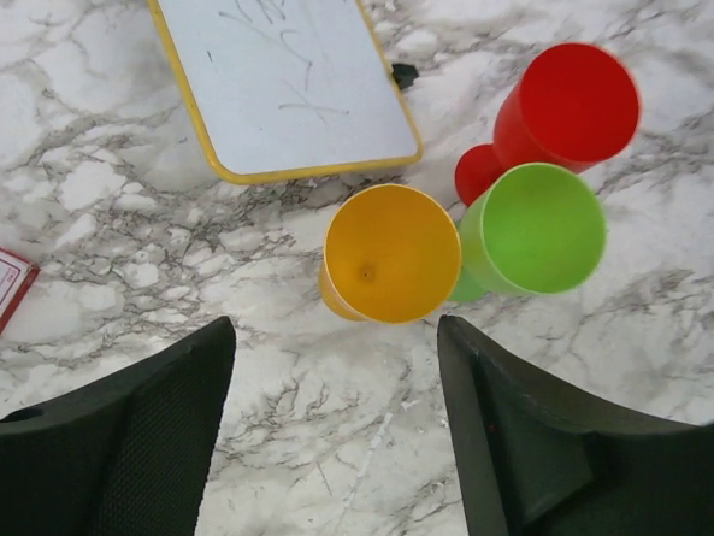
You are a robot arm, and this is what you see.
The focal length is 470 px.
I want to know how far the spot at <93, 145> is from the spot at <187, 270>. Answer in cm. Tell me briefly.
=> Approximately 14.6 cm.
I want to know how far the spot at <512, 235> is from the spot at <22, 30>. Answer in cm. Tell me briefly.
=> Approximately 48.2 cm.
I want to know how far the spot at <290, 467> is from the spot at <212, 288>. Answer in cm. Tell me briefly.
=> Approximately 17.4 cm.
